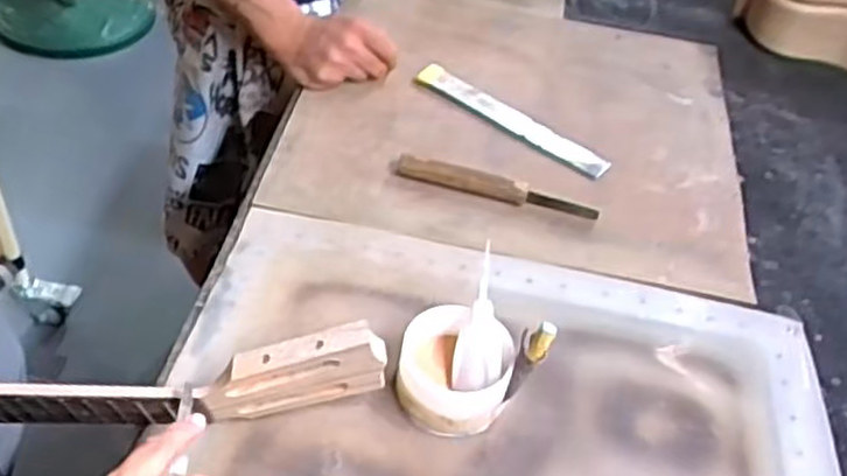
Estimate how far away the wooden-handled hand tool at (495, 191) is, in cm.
81.1
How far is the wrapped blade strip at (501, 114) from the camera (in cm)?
90.8
